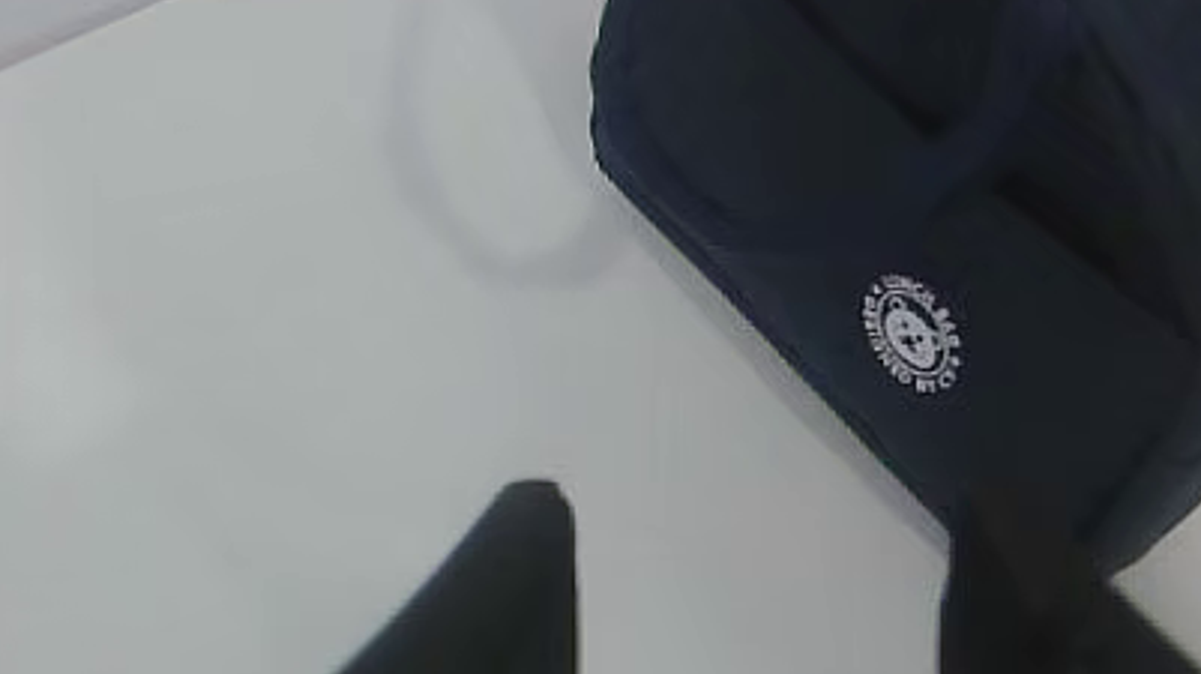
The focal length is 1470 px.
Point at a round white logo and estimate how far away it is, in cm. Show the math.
Position in the image: (905, 325)
Edge pixels: (884, 277), (940, 389)
Size in pixels = √((940 - 884)² + (389 - 277)²) = 125 px
Actual size ≈ 3.4 cm
Distance = focal length · actual size / size in pixels = 1470 · 3.4 / 125 = 40.0 cm
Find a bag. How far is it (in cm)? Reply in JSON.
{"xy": [1025, 31], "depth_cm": 32.7}
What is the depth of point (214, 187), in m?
0.518
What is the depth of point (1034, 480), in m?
0.383
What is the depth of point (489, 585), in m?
0.097
